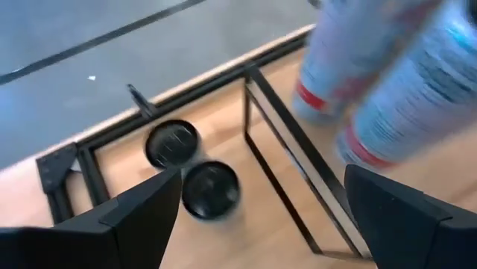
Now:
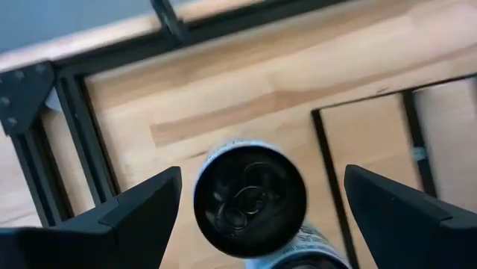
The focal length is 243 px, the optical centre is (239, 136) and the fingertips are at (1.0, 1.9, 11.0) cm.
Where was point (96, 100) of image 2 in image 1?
[102, 162]
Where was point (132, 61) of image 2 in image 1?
[124, 134]
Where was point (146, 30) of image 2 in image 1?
[132, 113]
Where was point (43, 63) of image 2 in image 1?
[70, 144]
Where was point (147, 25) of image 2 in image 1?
[132, 111]
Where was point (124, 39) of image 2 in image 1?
[119, 121]
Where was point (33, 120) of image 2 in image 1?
[61, 181]
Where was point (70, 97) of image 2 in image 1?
[86, 162]
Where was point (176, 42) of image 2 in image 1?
[149, 117]
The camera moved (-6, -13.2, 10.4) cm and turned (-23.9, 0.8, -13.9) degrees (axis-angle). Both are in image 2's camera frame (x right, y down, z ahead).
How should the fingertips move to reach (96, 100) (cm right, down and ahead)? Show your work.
In image 1: (102, 162)
Lens distortion: small
With the camera's turn undone = (102, 162) rotated by (23.9, -0.8, 13.9) degrees = (98, 21)
Disparity in y = 21 - 100 = -79 px
Pixels from centre = 21 - 136 = -115 px
Depth = (focal length * move down - pixels from centre * move ahead) / disparity = (243 * (-13.2) - (-115) * 10.4) / (-79) = (-3207.6 - (-1196)) / (-79) = -2011.6 / (-79) = 25.5 cm
Right of the camera: about -15.3 cm
Down from the camera: about -3.8 cm
From the fingertips = (right, down, depth) - fingertips = (-15.3, -3.8, 25.5) - (1.0, 1.9, 11.0) = (-16.3, -5.7, 14.5) cm
Between the fingers? no
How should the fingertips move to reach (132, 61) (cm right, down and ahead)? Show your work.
In image 1: (124, 134)
Lens distortion: small
With the camera's turn undone = (124, 134) rotated by (23.9, -0.8, 13.9) degrees = (123, -7)
Disparity in y = -7 - 61 = -68 px
Pixels from centre = -7 - 136 = -143 px
Depth = (focal length * move down - pixels from centre * move ahead) / disparity = (243 * (-13.2) - (-143) * 10.4) / (-68) = (-3207.6 - (-1487.2)) / (-68) = -1720.4 / (-68) = 25.3 cm
Right of the camera: about -11.3 cm
Down from the camera: about -7.9 cm
From the fingertips = (right, down, depth) - fingertips = (-11.3, -7.9, 25.3) - (1.0, 1.9, 11.0) = (-12.3, -9.8, 14.3) cm
Between the fingers? no
